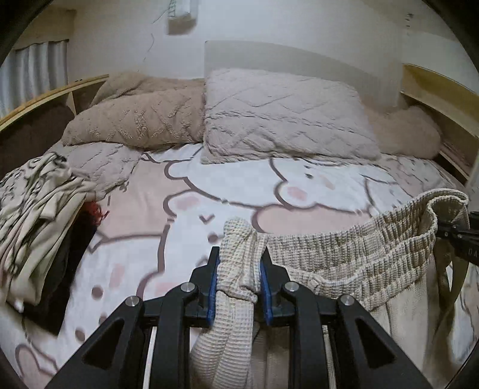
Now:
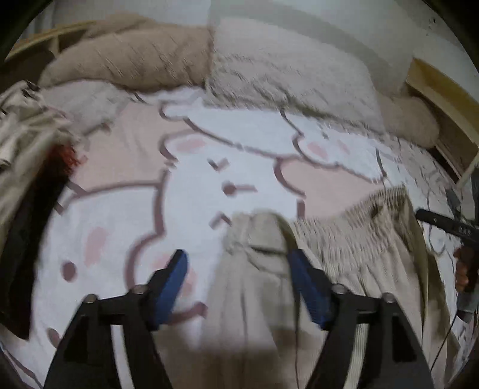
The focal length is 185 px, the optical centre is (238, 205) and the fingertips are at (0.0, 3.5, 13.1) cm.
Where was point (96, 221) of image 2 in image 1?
[117, 260]
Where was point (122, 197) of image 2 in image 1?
[136, 244]
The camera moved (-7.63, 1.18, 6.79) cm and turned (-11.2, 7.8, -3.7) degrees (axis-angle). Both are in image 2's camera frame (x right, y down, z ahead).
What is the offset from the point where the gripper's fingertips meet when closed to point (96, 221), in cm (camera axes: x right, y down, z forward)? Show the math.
Match in image 1: (117, 260)
Lens distortion: too large to triangulate
Depth ≈ 17.9 cm
Right of the camera ≈ -17.6 cm
Down from the camera ≈ 2.0 cm
From the fingertips = (right, down, depth) - fingertips = (-17.6, 2.0, 17.9) - (0.0, 3.5, 13.1) = (-17.6, -1.5, 4.8) cm
Would the fingertips close on that exact spot? no
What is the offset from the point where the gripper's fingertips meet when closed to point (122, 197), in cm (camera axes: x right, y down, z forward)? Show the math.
Match in image 1: (136, 244)
Lens distortion: too large to triangulate
Depth ≈ 20.6 cm
Right of the camera ≈ -15.0 cm
Down from the camera ≈ -1.0 cm
From the fingertips = (right, down, depth) - fingertips = (-15.0, -1.0, 20.6) - (0.0, 3.5, 13.1) = (-15.0, -4.5, 7.5) cm
Would the fingertips close on that exact spot? no
